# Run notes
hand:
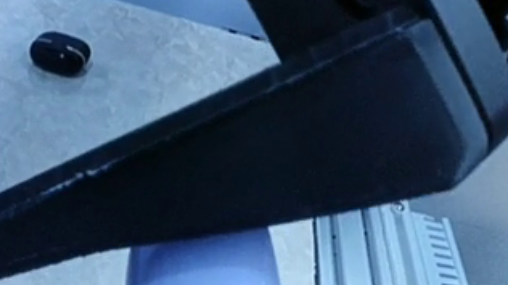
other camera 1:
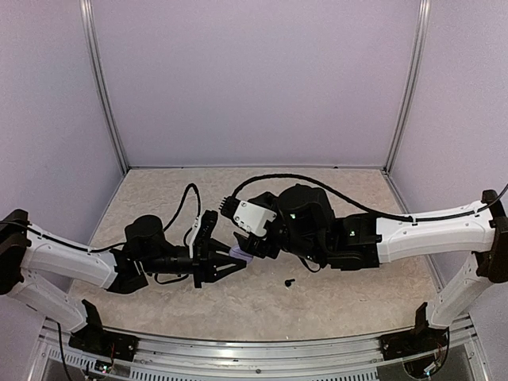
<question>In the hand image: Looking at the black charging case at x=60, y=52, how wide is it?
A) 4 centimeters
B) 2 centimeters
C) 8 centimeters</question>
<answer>A</answer>
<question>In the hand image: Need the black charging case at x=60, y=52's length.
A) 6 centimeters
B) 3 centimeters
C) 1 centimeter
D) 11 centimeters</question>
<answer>A</answer>
